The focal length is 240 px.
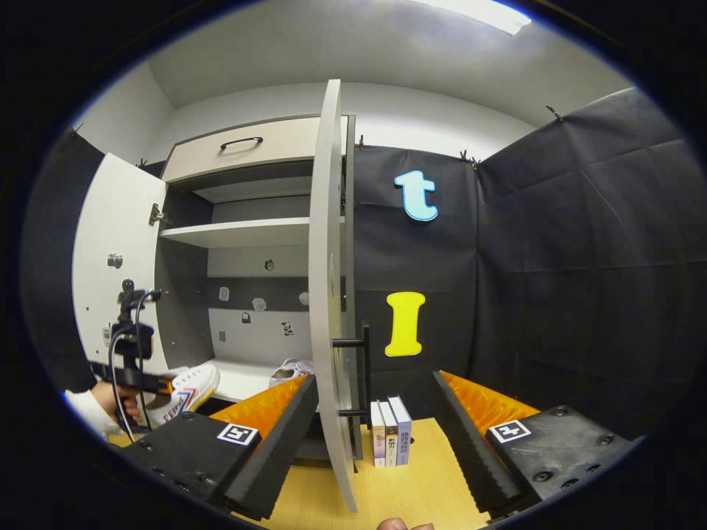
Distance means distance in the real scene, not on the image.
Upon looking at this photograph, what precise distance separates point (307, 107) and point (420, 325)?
1528 millimetres

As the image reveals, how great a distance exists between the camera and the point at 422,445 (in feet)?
1.837

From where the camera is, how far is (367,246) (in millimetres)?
999

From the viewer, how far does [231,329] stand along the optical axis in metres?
0.710

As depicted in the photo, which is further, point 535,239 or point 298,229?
point 535,239

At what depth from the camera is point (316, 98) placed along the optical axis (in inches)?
45.29

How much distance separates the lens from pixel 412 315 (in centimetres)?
99.4

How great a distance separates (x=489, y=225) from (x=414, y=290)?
514 mm

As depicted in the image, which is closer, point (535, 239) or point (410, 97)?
point (535, 239)

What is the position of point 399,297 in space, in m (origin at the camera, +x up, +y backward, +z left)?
(-0.157, -0.997, -0.198)

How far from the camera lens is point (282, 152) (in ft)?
1.524

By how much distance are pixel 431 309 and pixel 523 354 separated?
0.468 metres

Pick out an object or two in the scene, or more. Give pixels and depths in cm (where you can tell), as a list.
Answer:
- yellow wooden floor (408, 493)
- handle (241, 143): 47.0 cm

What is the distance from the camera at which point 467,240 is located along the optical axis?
1.042 m

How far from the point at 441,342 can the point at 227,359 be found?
2.986ft

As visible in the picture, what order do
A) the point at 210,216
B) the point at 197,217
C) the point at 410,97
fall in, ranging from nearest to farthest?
the point at 197,217
the point at 210,216
the point at 410,97

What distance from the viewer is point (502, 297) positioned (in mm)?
856

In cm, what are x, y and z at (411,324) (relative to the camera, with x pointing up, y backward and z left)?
(-30.1, -99.1, -25.3)
